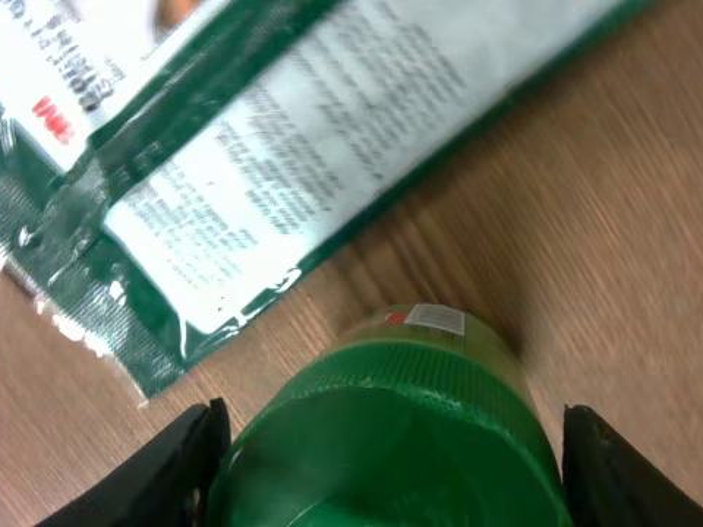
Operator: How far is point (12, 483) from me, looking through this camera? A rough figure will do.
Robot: approx. 20 cm
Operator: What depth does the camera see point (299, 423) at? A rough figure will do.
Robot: approx. 8 cm
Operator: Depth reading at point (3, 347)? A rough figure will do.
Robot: approx. 19 cm
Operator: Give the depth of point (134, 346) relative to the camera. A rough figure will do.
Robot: approx. 18 cm
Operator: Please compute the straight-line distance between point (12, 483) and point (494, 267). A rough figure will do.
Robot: approx. 21 cm
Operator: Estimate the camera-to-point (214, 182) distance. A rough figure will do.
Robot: approx. 15 cm
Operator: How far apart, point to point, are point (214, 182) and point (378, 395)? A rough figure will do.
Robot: approx. 10 cm
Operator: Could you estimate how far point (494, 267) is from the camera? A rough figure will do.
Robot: approx. 16 cm
